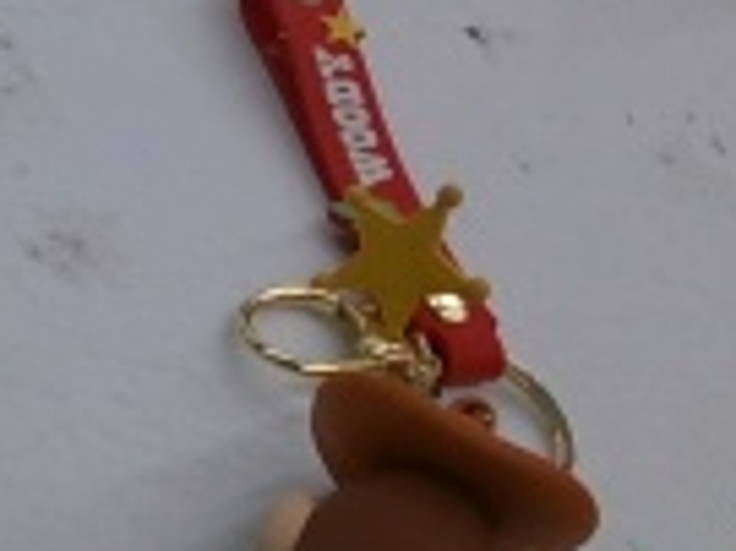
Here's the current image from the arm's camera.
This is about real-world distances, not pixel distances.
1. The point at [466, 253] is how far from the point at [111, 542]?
around 9.7 centimeters
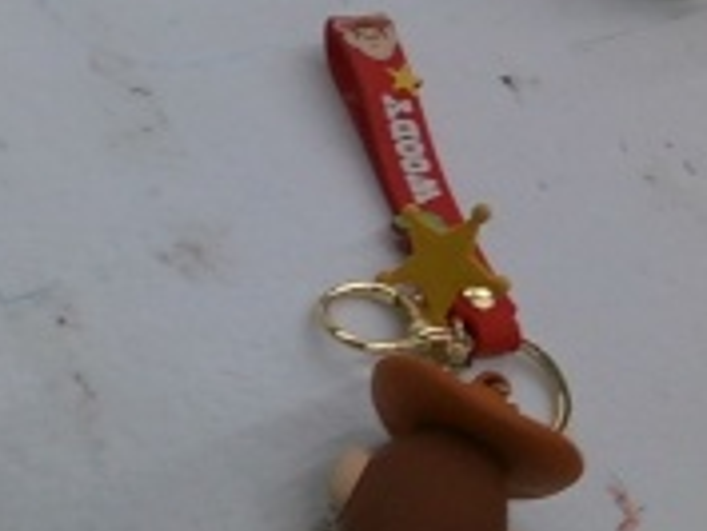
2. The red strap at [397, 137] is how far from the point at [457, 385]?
around 8.9 centimeters
